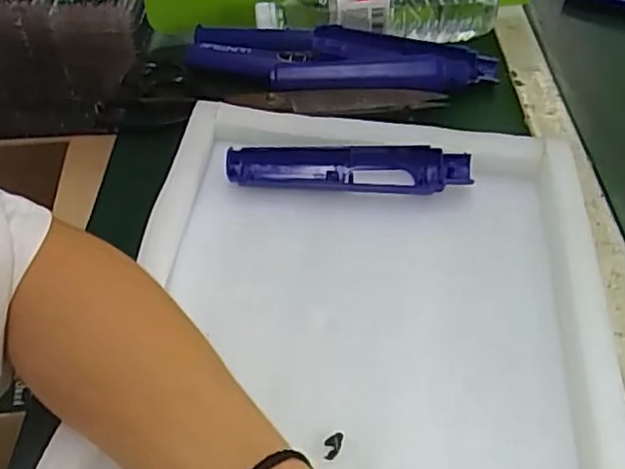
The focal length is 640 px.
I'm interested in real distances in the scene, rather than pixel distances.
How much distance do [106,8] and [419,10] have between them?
0.45 m

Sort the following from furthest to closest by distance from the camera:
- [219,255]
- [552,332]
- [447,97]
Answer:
[447,97] > [219,255] > [552,332]

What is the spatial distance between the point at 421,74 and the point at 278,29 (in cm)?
14.4

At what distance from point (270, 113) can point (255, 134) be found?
0.081 ft

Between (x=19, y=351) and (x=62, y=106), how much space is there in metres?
0.68

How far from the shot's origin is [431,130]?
47.8cm

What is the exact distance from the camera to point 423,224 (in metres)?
0.45

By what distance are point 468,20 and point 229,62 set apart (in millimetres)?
236

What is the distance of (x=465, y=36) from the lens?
641 millimetres

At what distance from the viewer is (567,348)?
0.38m

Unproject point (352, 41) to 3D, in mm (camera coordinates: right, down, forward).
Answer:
(36, -174, 581)

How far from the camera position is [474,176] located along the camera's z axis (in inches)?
18.38

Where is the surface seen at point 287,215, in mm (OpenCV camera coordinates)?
(-18, -14, 457)

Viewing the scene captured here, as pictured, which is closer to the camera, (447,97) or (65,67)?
(447,97)

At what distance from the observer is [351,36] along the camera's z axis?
1.915 ft

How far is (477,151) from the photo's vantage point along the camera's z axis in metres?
0.47

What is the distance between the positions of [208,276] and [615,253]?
0.950 feet

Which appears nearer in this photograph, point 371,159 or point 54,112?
point 371,159

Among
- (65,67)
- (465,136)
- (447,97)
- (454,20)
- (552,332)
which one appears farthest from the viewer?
(65,67)

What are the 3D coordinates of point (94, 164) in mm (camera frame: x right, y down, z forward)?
(-317, -102, 929)

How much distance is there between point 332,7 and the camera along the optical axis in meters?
0.60

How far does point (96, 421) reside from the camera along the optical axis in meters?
0.29

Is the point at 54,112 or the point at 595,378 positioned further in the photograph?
the point at 54,112
